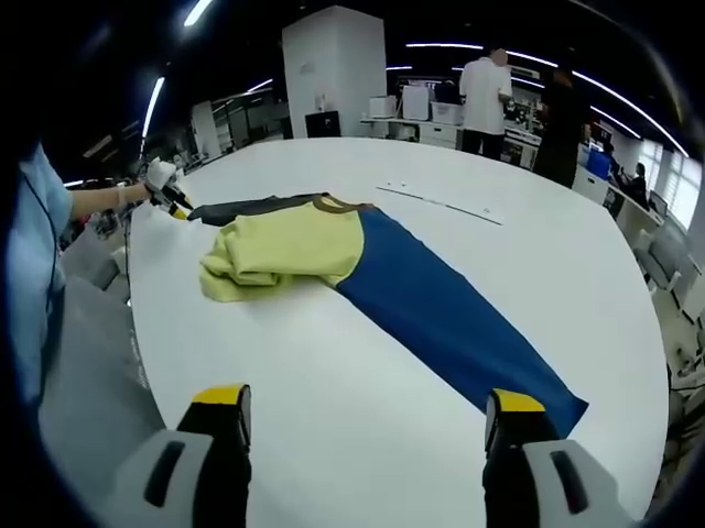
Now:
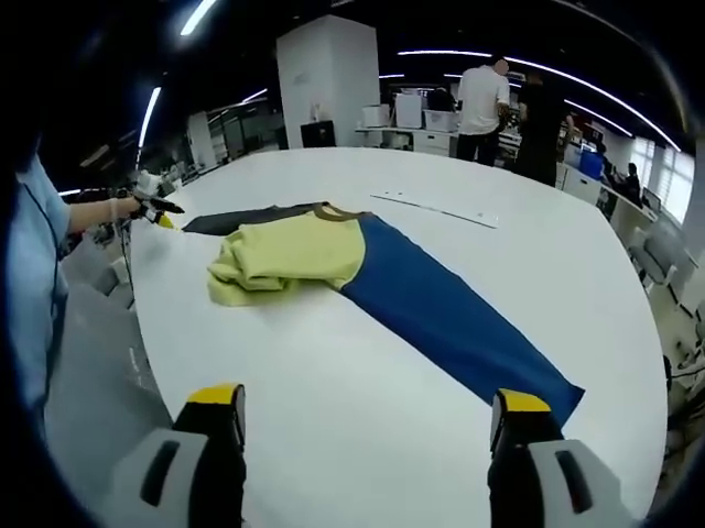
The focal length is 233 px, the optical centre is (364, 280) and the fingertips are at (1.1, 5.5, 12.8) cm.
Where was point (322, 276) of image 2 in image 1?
[316, 272]
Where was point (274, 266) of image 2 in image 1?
[267, 260]
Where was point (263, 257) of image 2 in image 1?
[256, 251]
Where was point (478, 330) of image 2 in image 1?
[479, 334]
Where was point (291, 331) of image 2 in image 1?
[285, 328]
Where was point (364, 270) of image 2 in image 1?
[361, 265]
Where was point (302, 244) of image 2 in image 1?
[298, 237]
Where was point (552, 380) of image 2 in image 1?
[556, 391]
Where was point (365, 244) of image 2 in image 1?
[363, 238]
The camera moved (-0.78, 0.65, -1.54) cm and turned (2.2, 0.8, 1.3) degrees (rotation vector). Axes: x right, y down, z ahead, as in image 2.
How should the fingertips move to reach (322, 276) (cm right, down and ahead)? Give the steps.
Match in image 1: (316, 272)
Lens distortion: small
Without the rotation = (316, 272) rotated by (-2.2, -0.8, -1.3) degrees = (313, 282)
Shift in x = 313 - 322 = -9 px, too small to triangulate
Depth by eye ≈ 28.7 cm
Right of the camera = (x - centre x) · depth / focal length = (322 - 364) · 28.7 / 233 = -5.2 cm
Down from the camera = (y - centre y) · depth / focal length = (276 - 280) · 28.7 / 233 = -0.5 cm
Offset = (right, down, depth) - fingertips = (-5.2, -0.5, 28.7) - (1.1, 5.5, 12.8) = (-6.3, -6.0, 15.9) cm
Is that point where the fingertips would close? no
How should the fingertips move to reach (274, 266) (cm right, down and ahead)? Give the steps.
Match in image 1: (267, 260)
Lens distortion: too large to triangulate
Depth by eye ≈ 27.0 cm
Right of the camera ≈ -11.0 cm
Down from the camera ≈ -1.8 cm
Offset = (right, down, depth) - fingertips = (-11.0, -1.8, 27.0) - (1.1, 5.5, 12.8) = (-12.1, -7.3, 14.2) cm
Is that point where the fingertips would close? no
